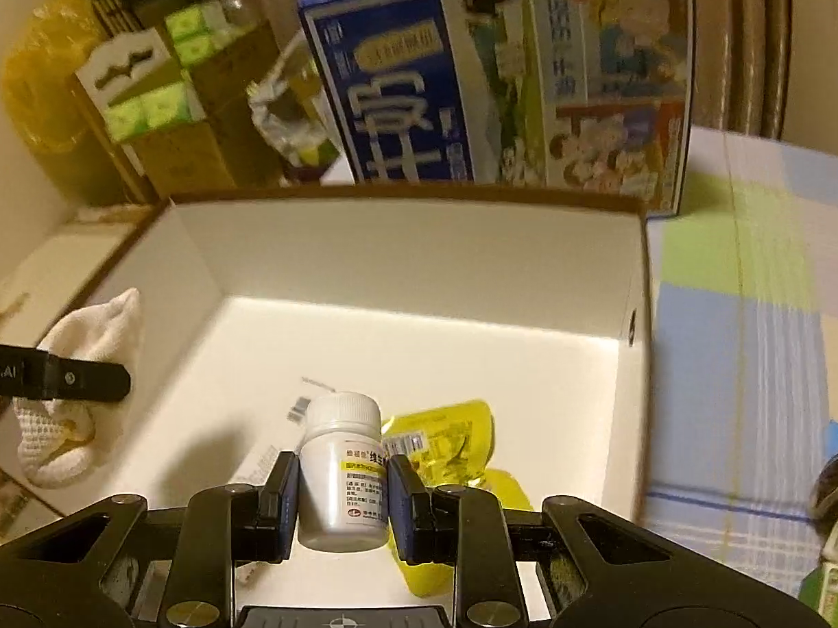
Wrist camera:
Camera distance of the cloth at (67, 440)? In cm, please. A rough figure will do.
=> 20 centimeters.
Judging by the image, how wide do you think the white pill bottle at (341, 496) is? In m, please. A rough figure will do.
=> 0.02 meters.
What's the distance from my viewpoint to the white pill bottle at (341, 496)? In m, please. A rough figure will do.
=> 0.12 meters.
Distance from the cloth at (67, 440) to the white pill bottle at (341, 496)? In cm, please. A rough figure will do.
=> 15 centimeters.
